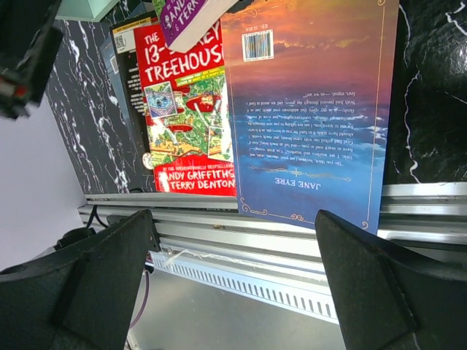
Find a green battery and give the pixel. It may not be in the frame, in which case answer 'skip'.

skip

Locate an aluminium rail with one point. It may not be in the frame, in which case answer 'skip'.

(284, 238)

